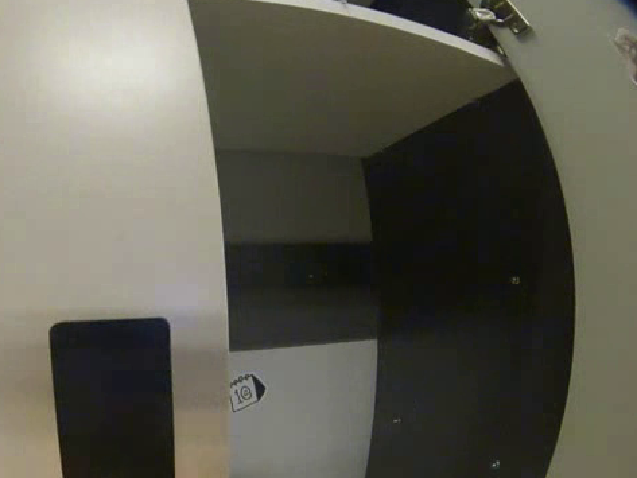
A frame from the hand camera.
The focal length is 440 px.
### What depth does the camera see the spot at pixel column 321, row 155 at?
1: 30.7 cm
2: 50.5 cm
2: 50.5 cm

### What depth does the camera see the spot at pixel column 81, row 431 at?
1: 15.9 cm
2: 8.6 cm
2: 8.6 cm

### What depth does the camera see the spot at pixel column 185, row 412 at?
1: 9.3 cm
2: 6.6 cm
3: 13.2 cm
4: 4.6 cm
3: 13.2 cm

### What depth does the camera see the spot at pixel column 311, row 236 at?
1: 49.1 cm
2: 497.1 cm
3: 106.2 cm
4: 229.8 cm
1: 49.1 cm

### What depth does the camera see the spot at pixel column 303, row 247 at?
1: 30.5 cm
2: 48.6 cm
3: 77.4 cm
2: 48.6 cm

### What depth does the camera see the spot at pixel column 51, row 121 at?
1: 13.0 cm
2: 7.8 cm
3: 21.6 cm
1: 13.0 cm

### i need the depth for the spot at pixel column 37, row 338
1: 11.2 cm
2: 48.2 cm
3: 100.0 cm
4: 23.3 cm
1: 11.2 cm

